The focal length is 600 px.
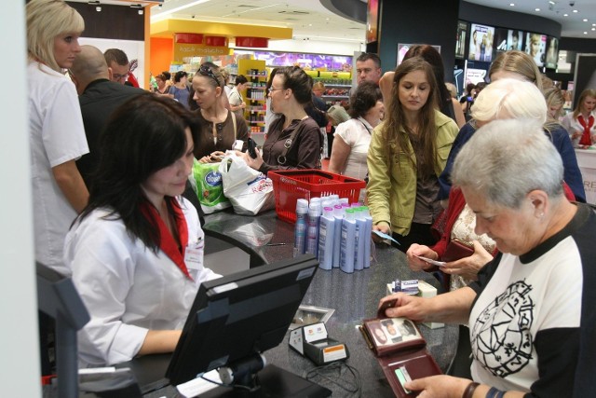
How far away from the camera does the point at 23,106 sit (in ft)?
1.97

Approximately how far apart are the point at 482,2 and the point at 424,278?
15131 millimetres

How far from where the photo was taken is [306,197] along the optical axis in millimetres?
3281

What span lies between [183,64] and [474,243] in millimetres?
18578

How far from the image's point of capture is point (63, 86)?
2.73 metres

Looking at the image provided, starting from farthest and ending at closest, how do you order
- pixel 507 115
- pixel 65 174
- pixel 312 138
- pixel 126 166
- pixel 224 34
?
pixel 224 34 → pixel 312 138 → pixel 65 174 → pixel 507 115 → pixel 126 166

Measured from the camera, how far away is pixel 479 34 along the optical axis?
16250mm

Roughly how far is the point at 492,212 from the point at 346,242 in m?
1.30

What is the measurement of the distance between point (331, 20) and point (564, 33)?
9.83 m

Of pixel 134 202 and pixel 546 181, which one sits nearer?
pixel 546 181

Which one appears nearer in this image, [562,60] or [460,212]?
[460,212]

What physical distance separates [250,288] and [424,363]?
2.17ft

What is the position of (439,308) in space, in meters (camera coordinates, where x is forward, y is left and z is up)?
(2.00, -0.47, -0.37)

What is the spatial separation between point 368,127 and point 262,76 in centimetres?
1176

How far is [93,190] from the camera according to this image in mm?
1874

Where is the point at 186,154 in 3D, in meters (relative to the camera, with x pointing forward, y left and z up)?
(1.90, 0.35, 0.14)

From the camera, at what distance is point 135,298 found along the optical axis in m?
1.86

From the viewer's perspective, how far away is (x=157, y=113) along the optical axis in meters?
1.79

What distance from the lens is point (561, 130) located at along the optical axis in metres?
2.71

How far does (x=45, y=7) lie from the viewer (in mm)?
2852

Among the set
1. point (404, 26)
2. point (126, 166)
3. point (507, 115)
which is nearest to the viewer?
point (126, 166)

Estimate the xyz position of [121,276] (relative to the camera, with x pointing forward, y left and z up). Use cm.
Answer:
(176, 51, -23)

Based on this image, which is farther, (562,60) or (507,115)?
(562,60)
